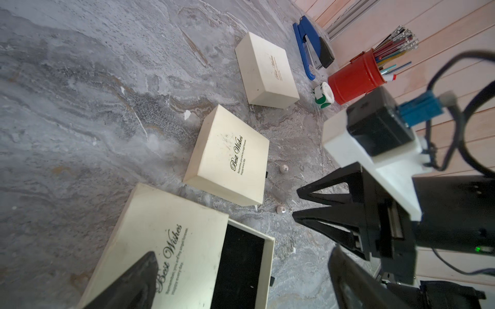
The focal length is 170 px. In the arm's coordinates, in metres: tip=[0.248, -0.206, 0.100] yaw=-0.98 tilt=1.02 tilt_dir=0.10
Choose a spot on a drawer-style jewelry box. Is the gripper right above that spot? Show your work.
Drawer-style jewelry box: pixel (160, 211)
Going straight down, the gripper lands at: (201, 249)
Error right in the image ≈ -0.034 m
Error up in the image ≈ 0.024 m
Image right, in the arm's axes = (cos(yaw), sin(yaw)) = (cos(-0.98), sin(-0.98)) = (0.557, -0.830)
Image up, in the arm's axes = (-sin(yaw), cos(yaw)) = (0.830, 0.557)
Move = error right × image right + error up × image up = -0.034 × (0.557, -0.830) + 0.024 × (0.830, 0.557) = (0.001, 0.042) m
New position = tip + move = (0.248, -0.206) + (0.001, 0.042) = (0.249, -0.164) m
Length of the move = √(0.001² + 0.042²) = 0.042 m
Lined up (within 0.02 m)? 0.042 ≥ 0.02, so no
